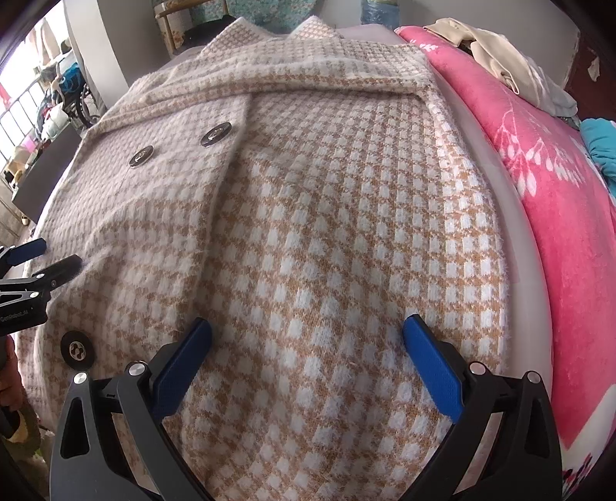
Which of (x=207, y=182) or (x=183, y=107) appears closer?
(x=207, y=182)

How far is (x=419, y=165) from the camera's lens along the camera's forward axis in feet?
0.48

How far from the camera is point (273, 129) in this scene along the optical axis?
0.538 ft

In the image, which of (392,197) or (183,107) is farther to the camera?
(183,107)

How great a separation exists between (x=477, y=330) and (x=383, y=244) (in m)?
0.07

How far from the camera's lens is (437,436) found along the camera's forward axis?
0.258 feet

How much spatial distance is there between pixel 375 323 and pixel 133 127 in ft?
1.12

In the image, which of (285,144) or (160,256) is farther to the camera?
(285,144)

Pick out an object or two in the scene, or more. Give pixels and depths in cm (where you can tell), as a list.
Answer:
- pink floral blanket (558,192)
- coat (327,231): 12.3 cm

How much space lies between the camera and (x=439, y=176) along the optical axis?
0.470 ft

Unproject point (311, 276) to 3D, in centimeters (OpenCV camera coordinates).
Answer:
(0.3, 1.0, 11.3)

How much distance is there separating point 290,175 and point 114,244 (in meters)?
0.13

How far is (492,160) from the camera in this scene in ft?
0.49

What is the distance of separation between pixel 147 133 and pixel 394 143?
9.85 inches

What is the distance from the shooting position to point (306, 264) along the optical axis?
11.7 centimetres

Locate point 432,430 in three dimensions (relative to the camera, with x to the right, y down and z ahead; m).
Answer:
(0.063, 0.087, 0.081)

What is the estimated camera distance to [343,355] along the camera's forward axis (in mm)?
98

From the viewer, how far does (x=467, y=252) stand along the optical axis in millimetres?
115
